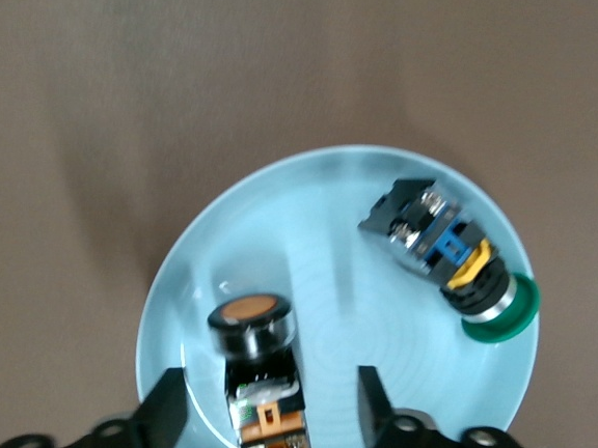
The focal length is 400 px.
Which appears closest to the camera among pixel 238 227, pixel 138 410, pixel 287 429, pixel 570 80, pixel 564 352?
pixel 138 410

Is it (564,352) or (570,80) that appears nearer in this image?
(570,80)

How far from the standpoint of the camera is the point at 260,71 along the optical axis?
0.172 meters

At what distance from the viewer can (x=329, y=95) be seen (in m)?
0.178

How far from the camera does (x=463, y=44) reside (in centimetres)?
18.5

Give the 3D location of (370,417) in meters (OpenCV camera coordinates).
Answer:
(0.022, 0.060, 0.123)

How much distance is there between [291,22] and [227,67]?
0.033m

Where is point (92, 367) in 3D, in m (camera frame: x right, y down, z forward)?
(-0.092, 0.065, 0.178)

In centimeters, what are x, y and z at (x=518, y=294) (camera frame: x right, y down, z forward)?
(9.7, 3.1, 17.6)

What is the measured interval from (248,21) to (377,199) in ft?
0.307

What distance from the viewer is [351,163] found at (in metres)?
0.171

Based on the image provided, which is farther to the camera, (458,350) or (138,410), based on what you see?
(458,350)

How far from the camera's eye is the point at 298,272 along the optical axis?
18.5 centimetres

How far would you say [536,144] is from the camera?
198 mm

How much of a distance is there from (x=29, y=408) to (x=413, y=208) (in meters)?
0.187

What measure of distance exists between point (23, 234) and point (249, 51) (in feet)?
0.398

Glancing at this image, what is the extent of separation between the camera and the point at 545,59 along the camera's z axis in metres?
0.192

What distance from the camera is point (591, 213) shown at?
0.209 meters

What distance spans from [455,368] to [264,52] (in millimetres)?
180

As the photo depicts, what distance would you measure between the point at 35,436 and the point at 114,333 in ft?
0.235

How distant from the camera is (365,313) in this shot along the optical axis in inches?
7.65

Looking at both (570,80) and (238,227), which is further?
(570,80)

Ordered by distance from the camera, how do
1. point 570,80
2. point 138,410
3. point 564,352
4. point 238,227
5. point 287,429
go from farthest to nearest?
1. point 564,352
2. point 570,80
3. point 238,227
4. point 287,429
5. point 138,410
